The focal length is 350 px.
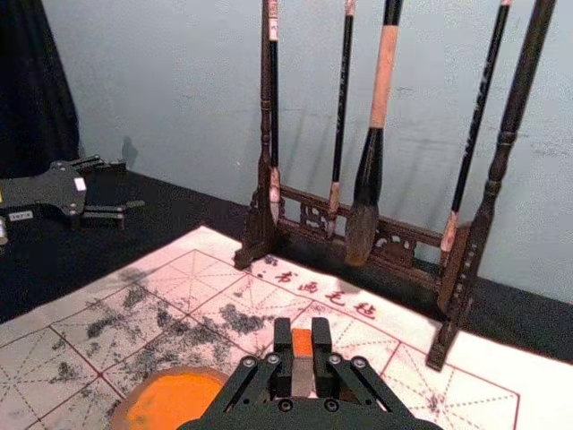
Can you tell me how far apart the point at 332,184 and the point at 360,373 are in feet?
0.854

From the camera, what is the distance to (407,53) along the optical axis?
0.412m

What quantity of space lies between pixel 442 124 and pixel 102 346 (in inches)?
17.35

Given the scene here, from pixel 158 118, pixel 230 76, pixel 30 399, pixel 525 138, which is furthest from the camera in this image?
pixel 158 118

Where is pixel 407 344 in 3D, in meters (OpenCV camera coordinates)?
(0.120, 0.126, 0.341)

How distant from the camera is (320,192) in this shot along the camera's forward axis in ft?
1.786

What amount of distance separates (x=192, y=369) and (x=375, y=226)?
213 millimetres

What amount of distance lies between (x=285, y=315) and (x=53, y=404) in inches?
8.52

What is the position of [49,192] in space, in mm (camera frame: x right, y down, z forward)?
(-234, -23, 349)

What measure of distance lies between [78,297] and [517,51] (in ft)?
1.784

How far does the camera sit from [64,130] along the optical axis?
2.801ft

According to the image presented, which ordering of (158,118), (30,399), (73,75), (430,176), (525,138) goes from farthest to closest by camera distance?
(73,75), (158,118), (430,176), (525,138), (30,399)

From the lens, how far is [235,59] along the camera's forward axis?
0.556 meters

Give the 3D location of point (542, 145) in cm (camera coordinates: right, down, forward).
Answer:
(27.1, -7.3, 36.7)

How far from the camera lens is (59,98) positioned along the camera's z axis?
0.831 metres

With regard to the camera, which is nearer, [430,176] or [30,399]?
[30,399]

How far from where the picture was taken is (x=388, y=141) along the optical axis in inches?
18.11

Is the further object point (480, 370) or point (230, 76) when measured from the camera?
point (230, 76)

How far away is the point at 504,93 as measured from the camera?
37.0 centimetres

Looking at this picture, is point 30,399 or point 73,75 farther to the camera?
point 73,75

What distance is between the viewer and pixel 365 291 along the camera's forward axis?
1.361 ft

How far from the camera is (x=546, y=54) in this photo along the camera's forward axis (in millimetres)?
342

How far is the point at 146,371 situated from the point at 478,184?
15.98 inches
